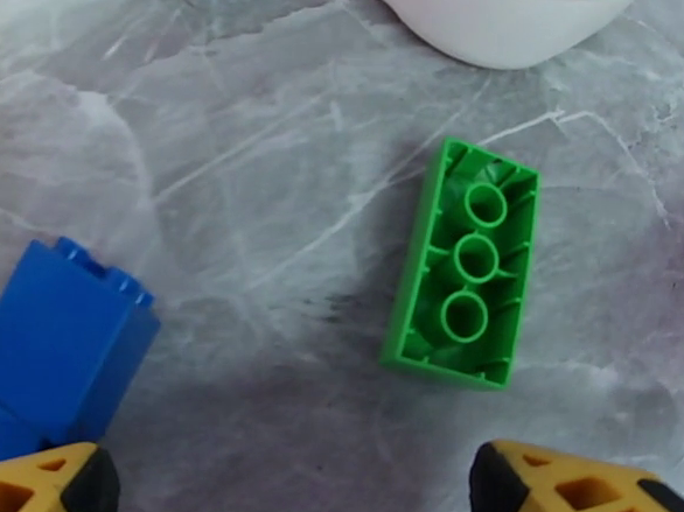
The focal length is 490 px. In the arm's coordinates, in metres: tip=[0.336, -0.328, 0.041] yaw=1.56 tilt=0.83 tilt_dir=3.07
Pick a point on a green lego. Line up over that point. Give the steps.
Green lego: pixel (454, 325)
Where the gripper would land: (297, 452)
Offset right in the image ≈ 0.040 m
Offset up in the image ≈ 0.032 m
Image right, in the arm's axes = (cos(yaw), sin(yaw)) = (cos(1.56), sin(1.56)) = (0.011, 1.000)
Image up, in the arm's axes = (-sin(yaw), cos(yaw)) = (-1.000, 0.011)
Move = offset right × image right + offset up × image up = 0.040 × (0.011, 1.000) + 0.032 × (-1.000, 0.011) = (-0.032, 0.040) m
Goal = tip + move = (0.336, -0.328) + (-0.032, 0.040) = (0.304, -0.288) m
Length of the move = √((-0.032)² + 0.040²) = 0.051 m
Lined up before the move (within 0.02 m)? 0.051 ≥ 0.02, so no
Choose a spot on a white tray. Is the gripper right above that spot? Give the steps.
White tray: pixel (490, 4)
Where the gripper would land: (297, 452)
Offset right in the image ≈ 0.055 m
Offset up in the image ≈ 0.122 m
Image right, in the arm's axes = (cos(yaw), sin(yaw)) = (cos(1.56), sin(1.56)) = (0.011, 1.000)
Image up, in the arm's axes = (-sin(yaw), cos(yaw)) = (-1.000, 0.011)
Move = offset right × image right + offset up × image up = 0.055 × (0.011, 1.000) + 0.122 × (-1.000, 0.011) = (-0.121, 0.056) m
Goal = tip + move = (0.336, -0.328) + (-0.121, 0.056) = (0.215, -0.272) m
Length of the move = √((-0.121)² + 0.056²) = 0.133 m
Lined up (within 0.02 m)? 0.133 ≥ 0.02, so no
